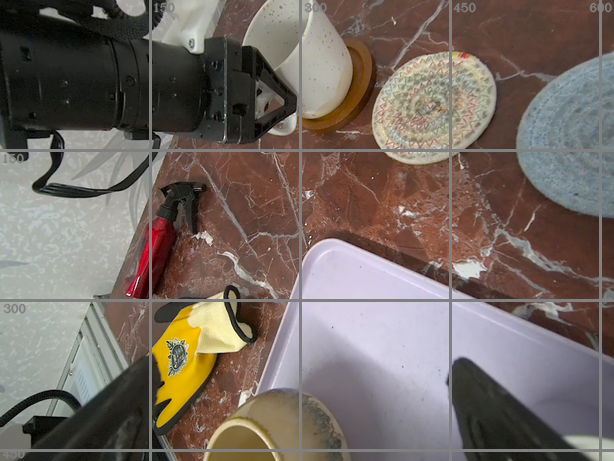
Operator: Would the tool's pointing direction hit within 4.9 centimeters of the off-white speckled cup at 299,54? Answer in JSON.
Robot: {"value": false}
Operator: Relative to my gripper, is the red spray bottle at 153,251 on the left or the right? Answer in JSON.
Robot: {"value": "left"}
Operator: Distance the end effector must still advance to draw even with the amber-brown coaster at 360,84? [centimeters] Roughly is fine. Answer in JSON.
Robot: {"value_cm": 27}
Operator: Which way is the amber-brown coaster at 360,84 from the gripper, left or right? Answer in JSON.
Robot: {"value": "right"}
